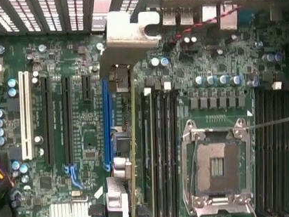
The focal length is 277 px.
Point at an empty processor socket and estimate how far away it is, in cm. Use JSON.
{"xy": [217, 168], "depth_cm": 29.6}
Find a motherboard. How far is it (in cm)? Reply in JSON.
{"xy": [83, 118], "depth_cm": 28.5}
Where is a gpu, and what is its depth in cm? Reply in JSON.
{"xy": [119, 216], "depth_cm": 13.3}
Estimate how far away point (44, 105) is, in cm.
27.6
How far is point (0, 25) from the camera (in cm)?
24.2
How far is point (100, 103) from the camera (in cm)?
28.5
